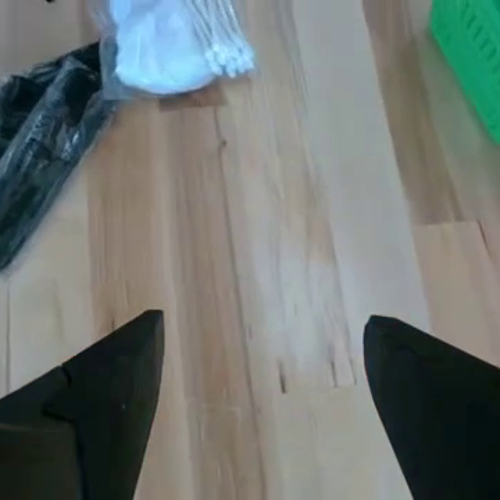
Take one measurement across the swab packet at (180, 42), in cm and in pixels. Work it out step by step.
Physical size ≈ 8.4 cm
Edge pixels: (102, 50), (244, 36)
Size in the image = √((244 − 102)² + (50 − 36)²) = 143 px
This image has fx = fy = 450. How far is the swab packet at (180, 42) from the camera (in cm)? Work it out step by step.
Depth = focal length × physical size / size in the image = 450 × 8.4 / 143 = 26.4 cm
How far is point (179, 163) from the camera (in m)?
0.256
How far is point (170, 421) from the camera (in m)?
0.225
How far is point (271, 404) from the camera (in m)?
0.227
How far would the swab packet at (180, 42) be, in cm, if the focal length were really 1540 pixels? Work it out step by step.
Depth = focal length × physical size / size in the image = 1540 × 8.4 / 143 = 90.5 cm
